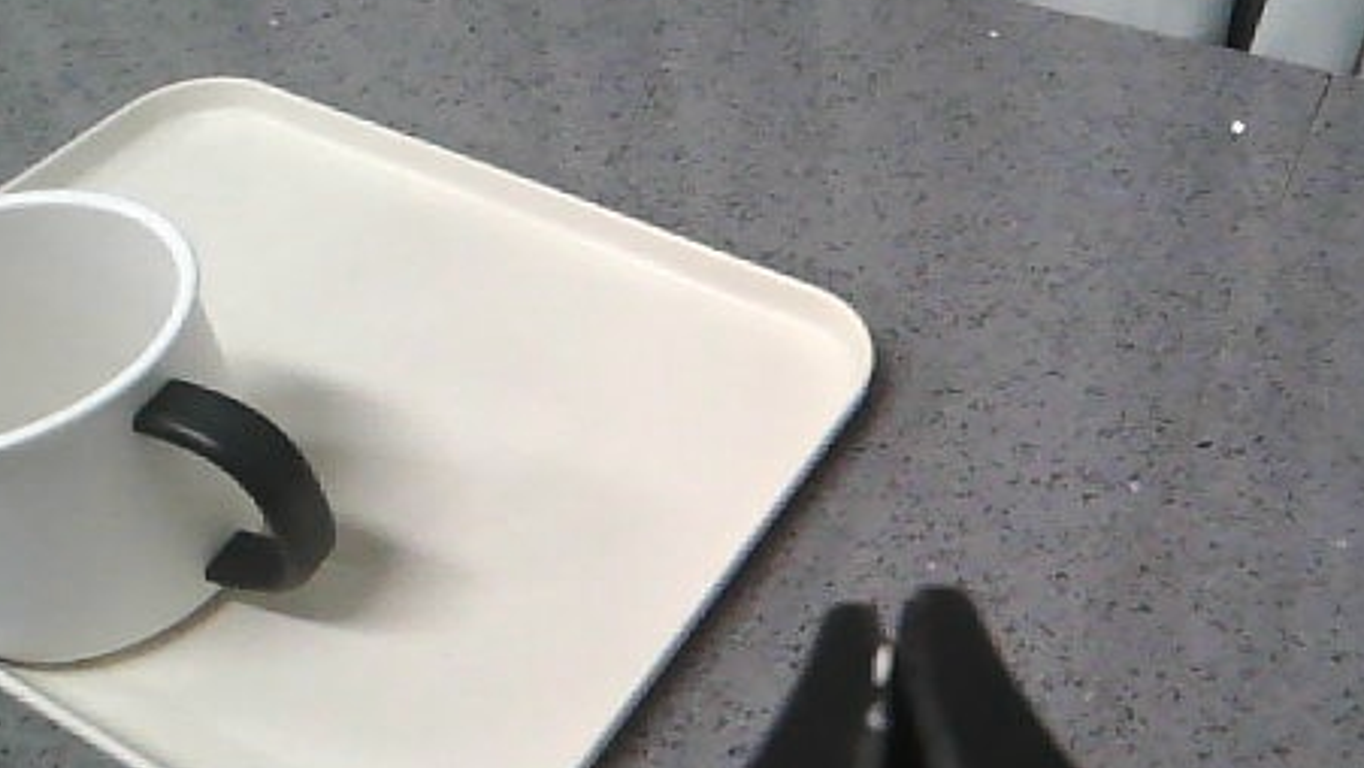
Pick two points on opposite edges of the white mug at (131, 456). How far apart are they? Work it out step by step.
Physical size: about 11.1 cm
Edges: (131, 204), (131, 642)
Apparent size = 642 - 204 = 438 px
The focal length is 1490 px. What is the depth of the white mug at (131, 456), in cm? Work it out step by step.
Depth = focal length * physical size / apparent size = 1490 * 11.1 / 438 = 37.8 cm
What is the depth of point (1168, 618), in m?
0.403
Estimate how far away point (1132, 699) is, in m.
0.384
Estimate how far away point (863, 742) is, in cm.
9.0
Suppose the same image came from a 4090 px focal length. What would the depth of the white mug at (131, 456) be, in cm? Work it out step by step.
Depth = focal length * physical size / apparent size = 4090 * 11.1 / 438 = 103.7 cm
